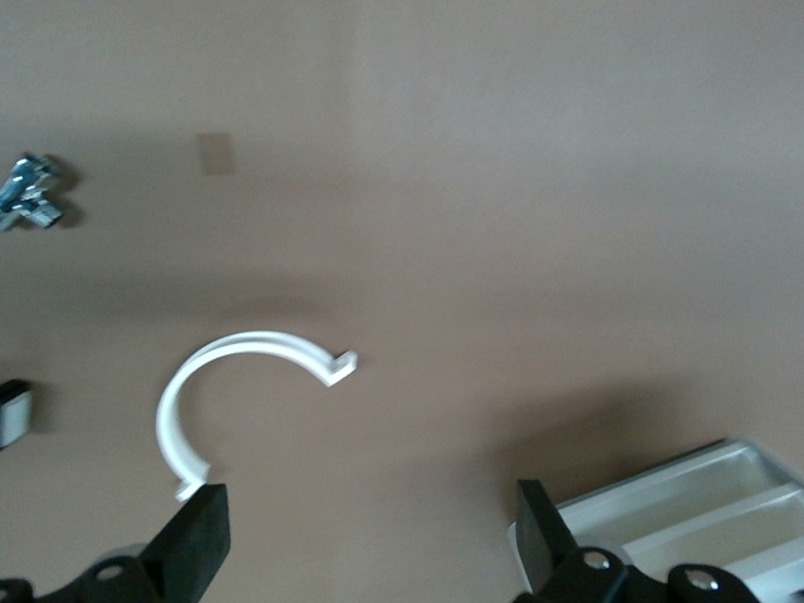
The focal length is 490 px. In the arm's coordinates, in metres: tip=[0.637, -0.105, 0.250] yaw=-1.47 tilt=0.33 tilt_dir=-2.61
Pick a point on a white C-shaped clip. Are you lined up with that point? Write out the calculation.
White C-shaped clip: pixel (310, 357)
Where the gripper would land: (347, 268)
Offset right in the picture ≈ -0.036 m
Offset up in the picture ≈ -0.071 m
Picture right, in the arm's axes = (cos(yaw), sin(yaw)) = (cos(-1.47), sin(-1.47)) = (0.101, -0.995)
Picture up, in the arm's axes = (-sin(yaw), cos(yaw)) = (0.995, 0.101)
Move = offset right × picture right + offset up × picture up = -0.036 × (0.101, -0.995) + (-0.071) × (0.995, 0.101) = (-0.074, 0.029) m
New position = tip + move = (0.637, -0.105) + (-0.074, 0.029) = (0.563, -0.076) m
Distance to move = √((-0.074)² + 0.029²) = 0.079 m
Lined up (within 0.02 m)? 0.079 ≥ 0.02, so no
